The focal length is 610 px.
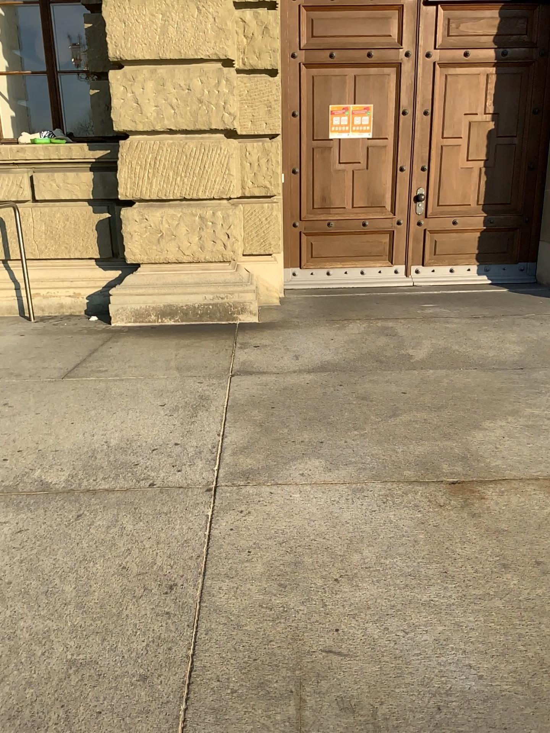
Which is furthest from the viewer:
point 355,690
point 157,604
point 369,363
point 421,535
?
point 369,363

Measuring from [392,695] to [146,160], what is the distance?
14.2ft

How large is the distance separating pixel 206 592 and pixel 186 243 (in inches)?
142

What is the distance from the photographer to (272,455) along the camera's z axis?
2.66 m

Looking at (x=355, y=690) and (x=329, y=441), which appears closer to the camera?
(x=355, y=690)

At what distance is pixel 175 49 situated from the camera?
15.1 ft

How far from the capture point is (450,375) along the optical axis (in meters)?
3.66

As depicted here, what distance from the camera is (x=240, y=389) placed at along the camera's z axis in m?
3.47

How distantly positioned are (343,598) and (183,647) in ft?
1.55

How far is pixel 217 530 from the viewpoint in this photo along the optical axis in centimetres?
211

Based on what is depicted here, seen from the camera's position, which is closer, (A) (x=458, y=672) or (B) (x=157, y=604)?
(A) (x=458, y=672)

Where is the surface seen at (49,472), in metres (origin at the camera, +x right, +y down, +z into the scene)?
(-0.95, 0.48, 2.56)

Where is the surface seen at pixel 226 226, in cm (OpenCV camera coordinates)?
(-39, -108, 497)

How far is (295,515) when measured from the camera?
2.19 m

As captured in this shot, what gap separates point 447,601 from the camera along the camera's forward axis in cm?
174

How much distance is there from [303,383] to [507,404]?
3.64ft

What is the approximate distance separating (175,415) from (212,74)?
9.63 feet

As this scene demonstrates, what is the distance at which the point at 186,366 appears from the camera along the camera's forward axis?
12.7ft

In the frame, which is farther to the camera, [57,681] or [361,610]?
[361,610]

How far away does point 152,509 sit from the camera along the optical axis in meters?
2.25

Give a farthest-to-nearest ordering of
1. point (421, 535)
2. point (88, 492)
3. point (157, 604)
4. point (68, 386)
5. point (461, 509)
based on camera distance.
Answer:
point (68, 386) → point (88, 492) → point (461, 509) → point (421, 535) → point (157, 604)

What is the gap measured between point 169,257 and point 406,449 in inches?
117

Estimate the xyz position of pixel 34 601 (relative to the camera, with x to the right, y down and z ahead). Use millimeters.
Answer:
(-699, 709, 1777)
